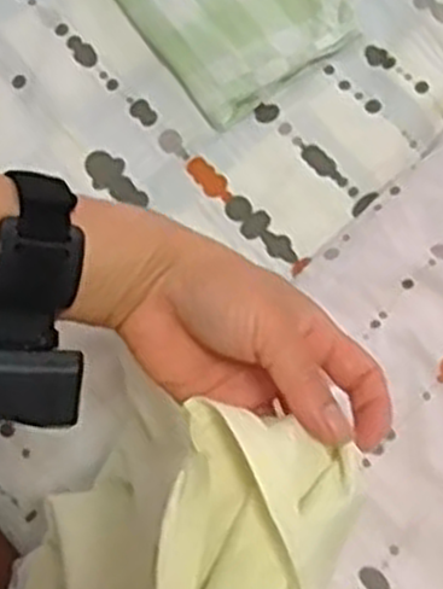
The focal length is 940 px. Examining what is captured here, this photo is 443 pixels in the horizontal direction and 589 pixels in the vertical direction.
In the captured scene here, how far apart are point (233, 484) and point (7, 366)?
0.100 metres

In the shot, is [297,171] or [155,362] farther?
[297,171]

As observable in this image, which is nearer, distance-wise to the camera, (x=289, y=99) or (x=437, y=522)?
(x=437, y=522)

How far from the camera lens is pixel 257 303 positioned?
37.8 cm

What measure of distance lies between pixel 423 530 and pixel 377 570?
3.9 centimetres

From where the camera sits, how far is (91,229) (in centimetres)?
36.9

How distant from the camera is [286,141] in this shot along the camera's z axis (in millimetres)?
689

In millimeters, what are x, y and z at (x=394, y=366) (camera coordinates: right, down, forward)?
(111, 45, 621)

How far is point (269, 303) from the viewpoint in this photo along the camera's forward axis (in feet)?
1.244

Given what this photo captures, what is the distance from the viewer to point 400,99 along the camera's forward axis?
2.301ft

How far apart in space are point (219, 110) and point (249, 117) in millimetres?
26

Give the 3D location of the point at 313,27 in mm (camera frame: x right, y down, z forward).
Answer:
(69, -199, 689)

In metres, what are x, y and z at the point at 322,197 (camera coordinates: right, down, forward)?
(0.074, -0.071, 0.684)

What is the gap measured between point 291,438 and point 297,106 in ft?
1.258

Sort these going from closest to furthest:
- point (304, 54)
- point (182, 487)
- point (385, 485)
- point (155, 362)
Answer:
point (182, 487) → point (155, 362) → point (385, 485) → point (304, 54)

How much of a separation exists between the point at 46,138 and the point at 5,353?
34.3cm

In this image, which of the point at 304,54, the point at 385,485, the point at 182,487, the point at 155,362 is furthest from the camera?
the point at 304,54

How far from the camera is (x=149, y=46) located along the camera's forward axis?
68.9 cm

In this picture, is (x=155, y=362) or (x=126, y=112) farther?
(x=126, y=112)

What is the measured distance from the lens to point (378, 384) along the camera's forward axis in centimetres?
41.1

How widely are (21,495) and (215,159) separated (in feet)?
0.922

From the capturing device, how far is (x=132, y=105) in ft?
2.251

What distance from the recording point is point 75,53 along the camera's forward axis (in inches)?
27.19
